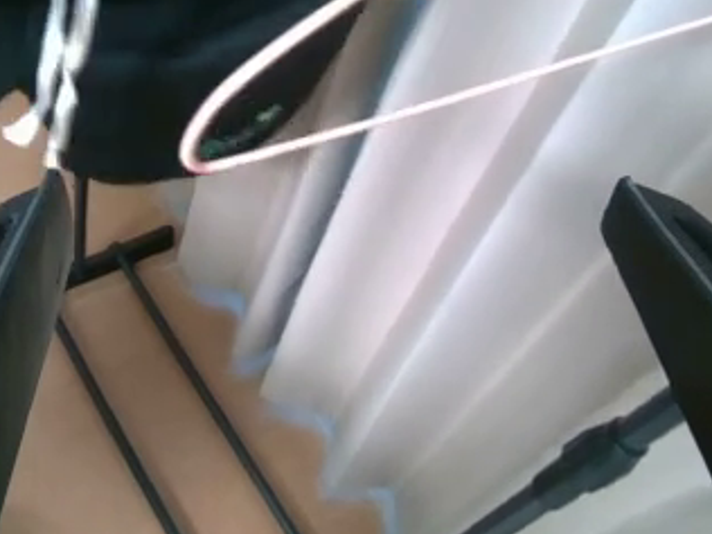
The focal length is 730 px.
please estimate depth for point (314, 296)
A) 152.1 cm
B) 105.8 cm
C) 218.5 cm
B) 105.8 cm
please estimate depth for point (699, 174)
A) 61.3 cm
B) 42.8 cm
A) 61.3 cm
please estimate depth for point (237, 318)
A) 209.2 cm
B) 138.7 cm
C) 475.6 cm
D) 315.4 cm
B) 138.7 cm
